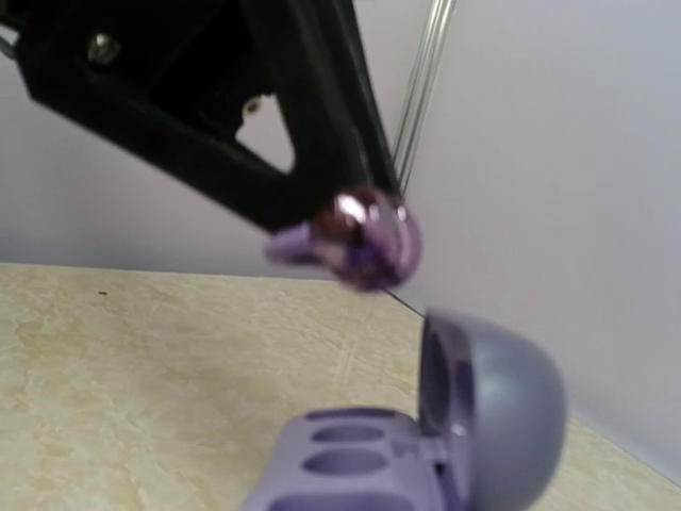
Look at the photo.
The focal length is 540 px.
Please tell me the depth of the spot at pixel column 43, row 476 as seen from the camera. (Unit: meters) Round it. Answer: 0.33 metres.
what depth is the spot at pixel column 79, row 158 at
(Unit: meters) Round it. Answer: 0.69 metres.
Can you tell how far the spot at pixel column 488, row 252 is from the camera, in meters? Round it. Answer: 0.81 metres.
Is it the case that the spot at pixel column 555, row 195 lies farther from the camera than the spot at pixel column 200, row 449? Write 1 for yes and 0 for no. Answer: 1
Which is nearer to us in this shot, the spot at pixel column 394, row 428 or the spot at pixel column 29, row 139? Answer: The spot at pixel column 394, row 428.
